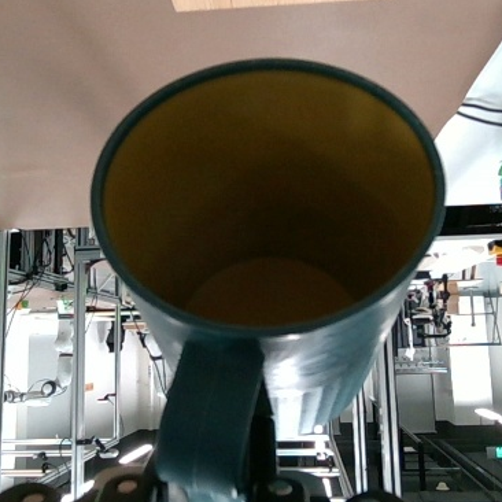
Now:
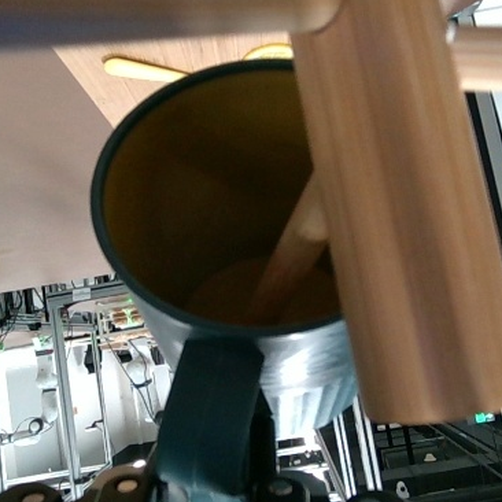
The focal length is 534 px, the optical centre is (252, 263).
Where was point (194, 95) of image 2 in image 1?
moved
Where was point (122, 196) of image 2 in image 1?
moved
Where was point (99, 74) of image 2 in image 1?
out of view
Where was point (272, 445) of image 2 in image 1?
on the gripper
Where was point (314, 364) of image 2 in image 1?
moved
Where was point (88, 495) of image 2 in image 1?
on the gripper
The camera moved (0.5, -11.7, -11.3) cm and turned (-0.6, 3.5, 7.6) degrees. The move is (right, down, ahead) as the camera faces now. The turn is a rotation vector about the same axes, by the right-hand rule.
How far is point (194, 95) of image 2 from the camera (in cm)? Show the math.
In image 1: it moved, so can't triangulate
Estimated depth ≈ 14.5 cm
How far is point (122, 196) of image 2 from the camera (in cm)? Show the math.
In image 1: it moved, so can't triangulate
Estimated depth ≈ 14.4 cm
